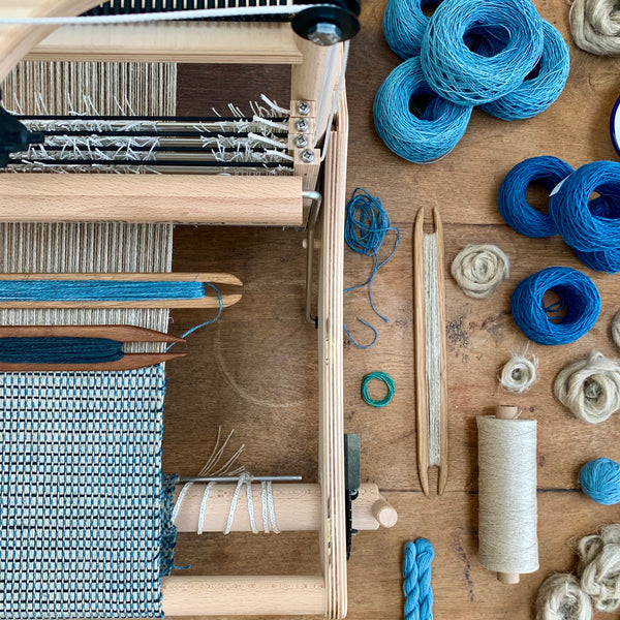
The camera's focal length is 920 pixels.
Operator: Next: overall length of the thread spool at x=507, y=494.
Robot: 16.8 cm
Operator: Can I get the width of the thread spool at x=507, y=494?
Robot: 5.3 cm
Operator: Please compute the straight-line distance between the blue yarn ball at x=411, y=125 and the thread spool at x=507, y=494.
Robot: 36.0 cm
